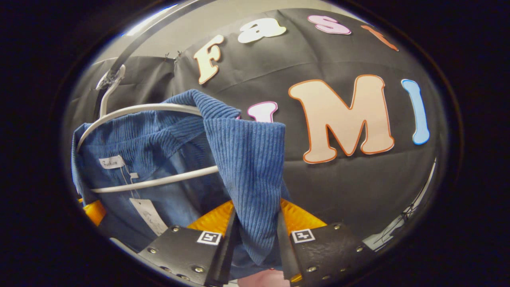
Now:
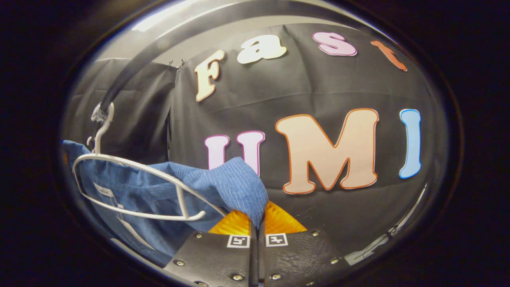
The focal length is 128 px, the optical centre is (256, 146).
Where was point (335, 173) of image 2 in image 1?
[355, 136]
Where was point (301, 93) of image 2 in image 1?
[308, 62]
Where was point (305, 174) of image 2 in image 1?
[324, 139]
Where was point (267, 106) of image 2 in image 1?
[275, 77]
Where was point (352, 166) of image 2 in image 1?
[370, 129]
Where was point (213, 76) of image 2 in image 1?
[215, 58]
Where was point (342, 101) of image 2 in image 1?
[348, 68]
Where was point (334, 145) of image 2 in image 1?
[349, 107]
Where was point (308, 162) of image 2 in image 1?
[327, 125]
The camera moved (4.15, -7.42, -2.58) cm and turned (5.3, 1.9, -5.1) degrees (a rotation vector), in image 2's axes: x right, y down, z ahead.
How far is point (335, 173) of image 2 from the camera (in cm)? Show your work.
Same point in image 1: (355, 136)
Lens distortion: too large to triangulate
Depth by eye ≈ 34.2 cm
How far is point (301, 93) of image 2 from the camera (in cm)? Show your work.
Same point in image 1: (308, 62)
Lens distortion: too large to triangulate
Depth by eye ≈ 38.9 cm
